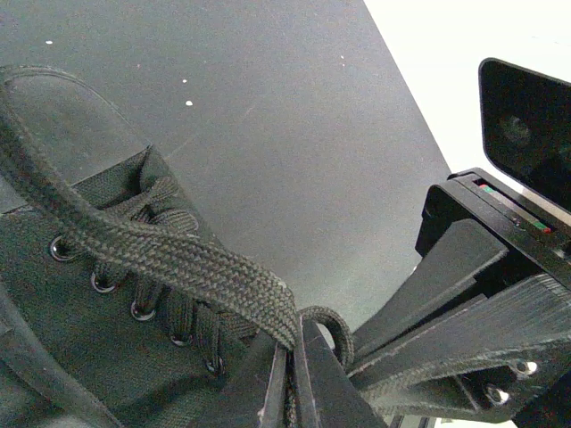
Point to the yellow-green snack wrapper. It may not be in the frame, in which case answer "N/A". N/A
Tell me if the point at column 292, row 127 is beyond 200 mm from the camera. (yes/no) yes
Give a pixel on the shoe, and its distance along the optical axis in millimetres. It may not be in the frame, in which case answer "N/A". column 53, row 339, 112 mm
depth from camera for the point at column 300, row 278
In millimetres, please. Depth: 250 mm.
